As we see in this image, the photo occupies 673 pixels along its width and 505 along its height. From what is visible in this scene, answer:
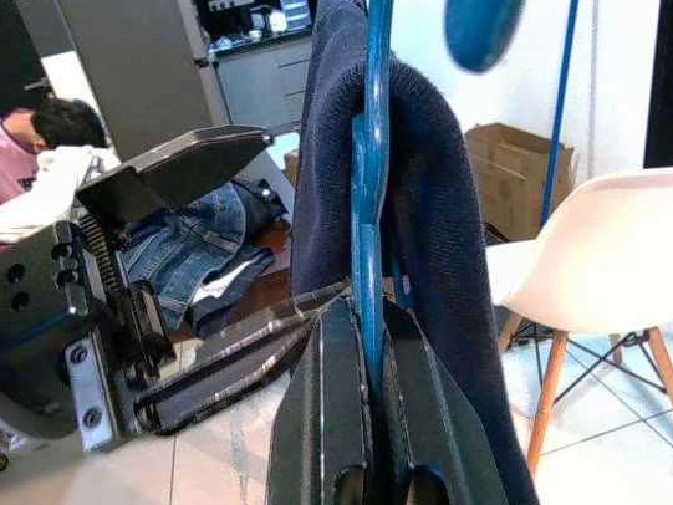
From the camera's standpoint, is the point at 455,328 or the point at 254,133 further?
the point at 254,133

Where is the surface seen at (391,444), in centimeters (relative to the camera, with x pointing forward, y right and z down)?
(7.1, 0.8, 2.7)

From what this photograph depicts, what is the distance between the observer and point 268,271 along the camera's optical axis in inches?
28.54

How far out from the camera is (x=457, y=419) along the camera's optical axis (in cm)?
7.3

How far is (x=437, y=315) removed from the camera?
0.397 feet

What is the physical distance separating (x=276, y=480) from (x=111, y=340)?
10.6 centimetres

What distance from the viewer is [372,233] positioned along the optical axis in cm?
9.7

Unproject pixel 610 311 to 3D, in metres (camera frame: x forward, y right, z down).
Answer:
(0.865, 0.463, 0.100)

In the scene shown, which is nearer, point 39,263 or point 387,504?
point 387,504

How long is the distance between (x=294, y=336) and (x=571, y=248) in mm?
773

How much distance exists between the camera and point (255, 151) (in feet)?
0.646

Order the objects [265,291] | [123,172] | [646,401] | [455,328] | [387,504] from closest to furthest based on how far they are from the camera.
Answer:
[387,504], [455,328], [123,172], [265,291], [646,401]

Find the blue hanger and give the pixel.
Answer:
(371, 192)

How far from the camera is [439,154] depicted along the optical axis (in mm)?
112

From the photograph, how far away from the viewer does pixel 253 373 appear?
5.00 inches

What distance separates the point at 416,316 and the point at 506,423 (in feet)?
0.112

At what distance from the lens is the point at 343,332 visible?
0.086m

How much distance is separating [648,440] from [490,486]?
1.262 metres
